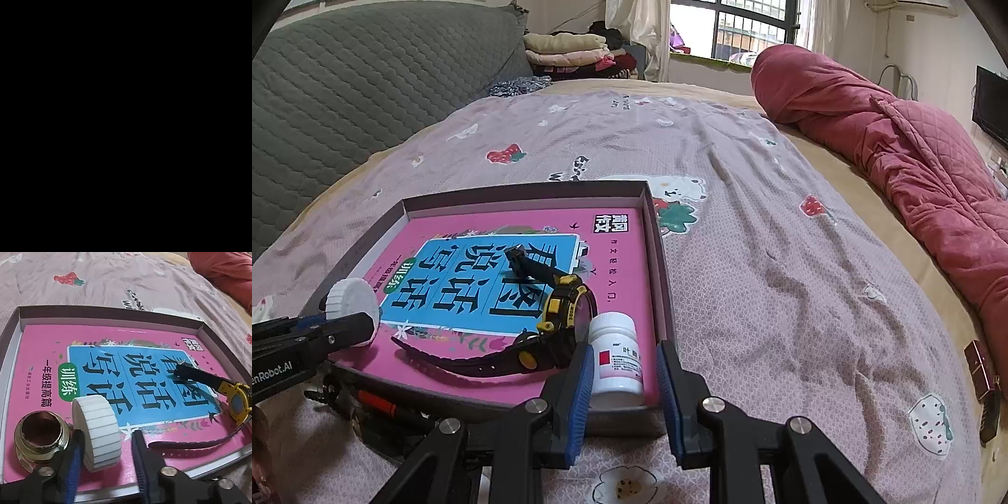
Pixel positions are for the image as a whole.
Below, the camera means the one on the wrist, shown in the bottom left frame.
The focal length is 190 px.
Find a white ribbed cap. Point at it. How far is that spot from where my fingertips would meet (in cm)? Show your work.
Where the fingertips would meet: pixel (109, 436), depth ~ 13.1 cm
White ribbed cap: pixel (100, 436), depth ~ 9.9 cm
Ahead = object depth - fingertip depth = 9.9 - 13.1 = -3.2 cm
Right of the fingertips ~ -0.5 cm
Down from the fingertips ~ -0.8 cm
Straight-line distance = sqrt(ahead**2 + right**2 + down**2) = sqrt((-3.2)**2 + (-0.5)**2 + (-0.8)**2) = 3.3 cm
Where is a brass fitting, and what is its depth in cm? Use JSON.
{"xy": [40, 439], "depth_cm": 10.6}
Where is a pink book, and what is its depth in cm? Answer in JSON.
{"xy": [39, 347], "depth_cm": 20.7}
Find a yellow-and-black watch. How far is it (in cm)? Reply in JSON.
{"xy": [239, 402], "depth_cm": 17.3}
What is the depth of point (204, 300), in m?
0.501
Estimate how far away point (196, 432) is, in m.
0.169
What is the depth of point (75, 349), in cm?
21.7
